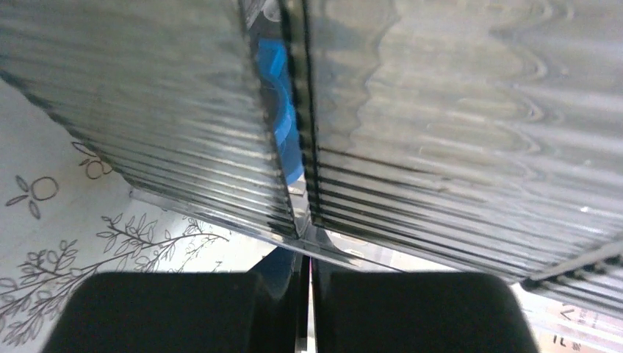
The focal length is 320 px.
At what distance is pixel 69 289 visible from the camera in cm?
8.5

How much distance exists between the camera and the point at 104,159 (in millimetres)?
84

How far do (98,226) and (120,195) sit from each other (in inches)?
0.41

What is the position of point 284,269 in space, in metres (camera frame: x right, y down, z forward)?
(-0.007, 0.023, 0.082)

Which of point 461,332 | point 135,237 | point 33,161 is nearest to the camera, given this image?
point 461,332

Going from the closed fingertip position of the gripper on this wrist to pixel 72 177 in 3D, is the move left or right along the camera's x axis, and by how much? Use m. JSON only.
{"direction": "left", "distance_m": 0.057}

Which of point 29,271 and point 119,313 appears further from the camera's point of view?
point 29,271

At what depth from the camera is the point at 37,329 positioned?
3.11 inches

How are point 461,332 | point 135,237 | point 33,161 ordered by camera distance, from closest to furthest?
1. point 461,332
2. point 33,161
3. point 135,237

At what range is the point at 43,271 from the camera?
7.6 cm

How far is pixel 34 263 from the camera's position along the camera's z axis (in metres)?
0.074

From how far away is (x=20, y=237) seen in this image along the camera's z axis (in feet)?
0.227

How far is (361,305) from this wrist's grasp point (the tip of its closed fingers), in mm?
118

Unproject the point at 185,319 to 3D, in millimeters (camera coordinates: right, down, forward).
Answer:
(-13, 14, 31)

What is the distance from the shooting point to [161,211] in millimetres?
114

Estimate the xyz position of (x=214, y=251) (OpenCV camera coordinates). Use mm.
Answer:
(-51, 37, 165)

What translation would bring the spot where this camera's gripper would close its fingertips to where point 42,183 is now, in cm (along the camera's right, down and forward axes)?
(-5.9, -1.8, -7.9)

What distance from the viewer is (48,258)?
77mm

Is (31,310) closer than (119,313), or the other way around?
(119,313)

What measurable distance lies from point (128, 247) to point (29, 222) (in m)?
0.035

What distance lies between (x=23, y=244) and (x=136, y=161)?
2.9 centimetres

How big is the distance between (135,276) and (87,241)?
6.8cm

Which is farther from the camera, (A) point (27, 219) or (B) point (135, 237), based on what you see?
(B) point (135, 237)

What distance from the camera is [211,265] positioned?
16.6cm

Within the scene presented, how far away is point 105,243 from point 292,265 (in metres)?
0.057
